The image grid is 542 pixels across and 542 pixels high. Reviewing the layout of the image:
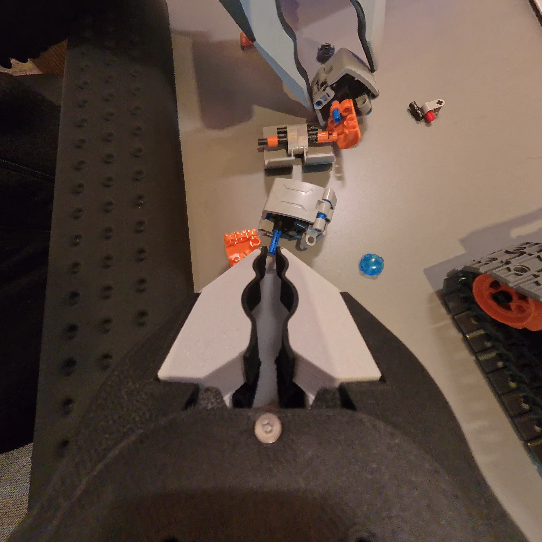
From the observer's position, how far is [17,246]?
0.509 ft

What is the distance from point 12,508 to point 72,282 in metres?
1.320

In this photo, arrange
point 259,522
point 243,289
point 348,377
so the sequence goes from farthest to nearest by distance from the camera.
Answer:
point 243,289, point 348,377, point 259,522

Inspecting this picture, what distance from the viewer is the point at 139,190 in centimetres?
16.8

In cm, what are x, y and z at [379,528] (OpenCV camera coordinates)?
(1.8, 4.2, 3.8)

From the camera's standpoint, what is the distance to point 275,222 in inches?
5.90

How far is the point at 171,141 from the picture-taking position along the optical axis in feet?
0.625

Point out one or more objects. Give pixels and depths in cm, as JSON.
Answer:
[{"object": "blue stud", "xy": [371, 264], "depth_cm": 15.4}, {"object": "orange wheel", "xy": [504, 305], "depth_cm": 12.7}, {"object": "blue pin", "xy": [275, 240], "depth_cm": 15.1}]

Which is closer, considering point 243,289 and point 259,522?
point 259,522

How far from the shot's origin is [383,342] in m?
0.073

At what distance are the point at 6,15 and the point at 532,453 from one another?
507 millimetres

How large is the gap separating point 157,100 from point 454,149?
9.75 inches

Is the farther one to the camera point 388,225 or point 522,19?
point 522,19

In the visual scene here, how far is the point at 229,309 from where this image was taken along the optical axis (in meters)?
0.086

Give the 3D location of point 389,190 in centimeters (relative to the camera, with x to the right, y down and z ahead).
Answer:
(9.1, -6.2, 17.5)

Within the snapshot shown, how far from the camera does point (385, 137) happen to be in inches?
7.35

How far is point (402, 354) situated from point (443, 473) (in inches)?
1.21

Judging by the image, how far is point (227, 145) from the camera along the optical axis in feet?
0.650
